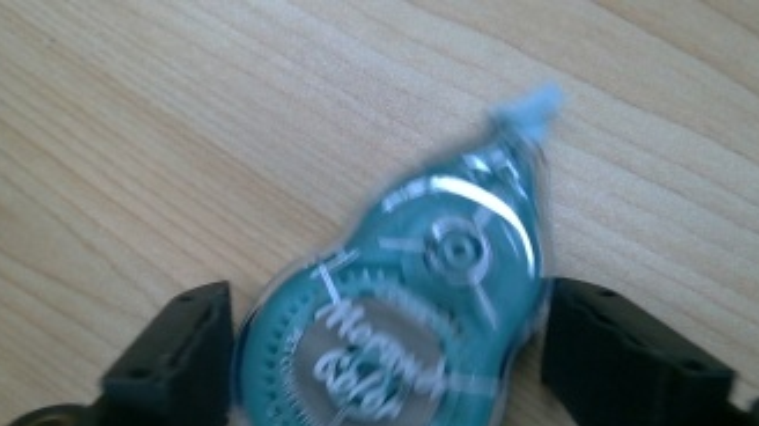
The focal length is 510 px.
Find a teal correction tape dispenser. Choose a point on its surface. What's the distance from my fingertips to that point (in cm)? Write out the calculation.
Where the fingertips would meet: at (388, 306), depth: about 11.2 cm
Teal correction tape dispenser: at (385, 329), depth: about 8.1 cm
Ahead = object depth - fingertip depth = 8.1 - 11.2 = -3.1 cm
Right of the fingertips: about -0.3 cm
Down from the fingertips: about 0.2 cm
Total distance = sqrt(ahead^2 + right^2 + down^2) = sqrt((-3.1)^2 + (-0.3)^2 + 0.2^2) = 3.1 cm
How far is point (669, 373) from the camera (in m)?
0.063
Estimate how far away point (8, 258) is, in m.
0.108
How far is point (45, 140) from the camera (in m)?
0.112
